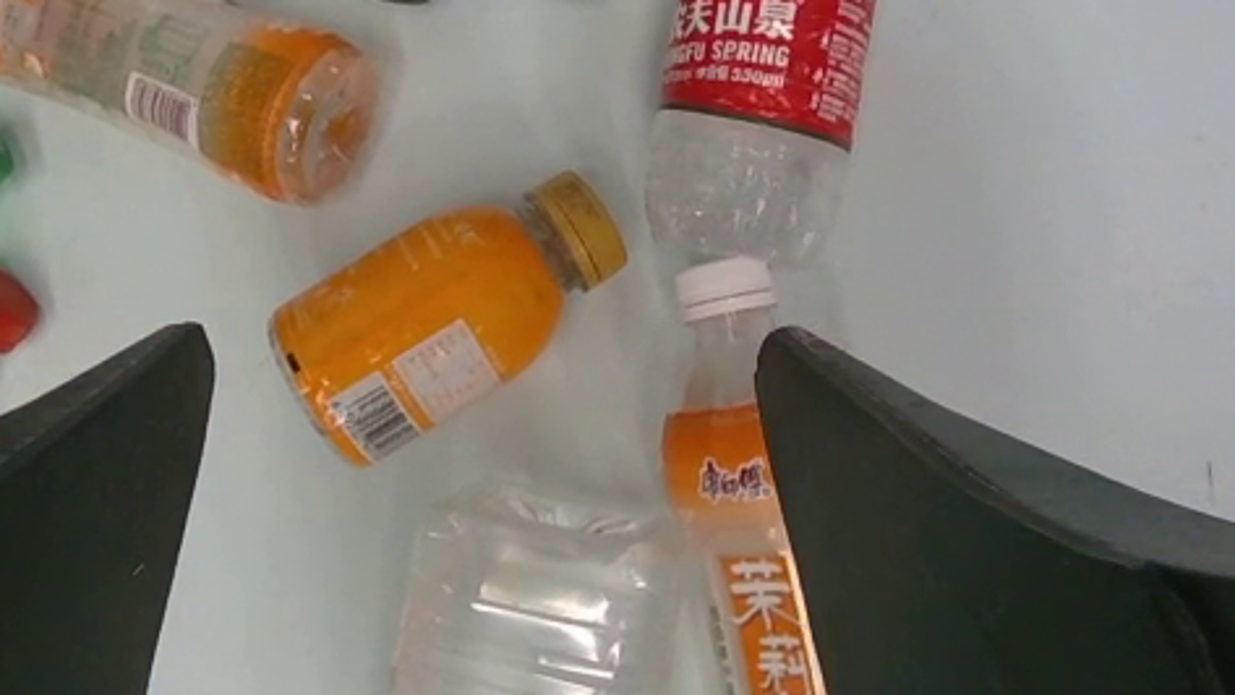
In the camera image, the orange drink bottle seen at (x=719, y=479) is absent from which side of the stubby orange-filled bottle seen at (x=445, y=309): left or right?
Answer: Left.
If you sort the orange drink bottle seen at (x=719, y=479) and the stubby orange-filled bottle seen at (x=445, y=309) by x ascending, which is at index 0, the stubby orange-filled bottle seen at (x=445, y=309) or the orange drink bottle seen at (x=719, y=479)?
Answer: The stubby orange-filled bottle.
